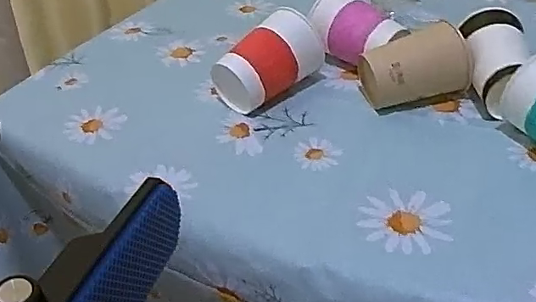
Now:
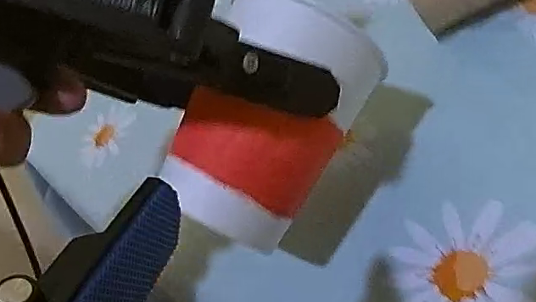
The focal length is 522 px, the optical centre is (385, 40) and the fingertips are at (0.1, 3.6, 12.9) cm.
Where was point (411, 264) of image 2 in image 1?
[373, 216]
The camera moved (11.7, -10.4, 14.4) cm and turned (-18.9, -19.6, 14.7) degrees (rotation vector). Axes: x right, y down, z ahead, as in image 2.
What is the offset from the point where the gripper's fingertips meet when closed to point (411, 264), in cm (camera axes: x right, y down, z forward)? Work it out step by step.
Match in image 1: (373, 216)
Lens distortion: large, but it has little effect on this depth
With the camera's turn undone = (373, 216) rotated by (18.9, 19.6, -14.7) degrees = (577, 17)
Parallax in y = 17 − 264 = -247 px
Pixels from centre = 17 − 40 = -23 px
Depth = (focal length × move down − pixels from centre × move ahead) ÷ parallax = (522 × (-10.4) − (-23) × 14.4) ÷ (-247) = (-5428.8 − (-331.2)) ÷ (-247) = -5097.6 ÷ (-247) = 20.6 cm
Right of the camera ≈ 1.1 cm
Down from the camera ≈ 9.5 cm
From the fingertips = (right, down, depth) − fingertips = (1.1, 9.5, 20.6) − (0.1, 3.6, 12.9) = (1.0, 5.9, 7.7) cm
Between the fingers? no
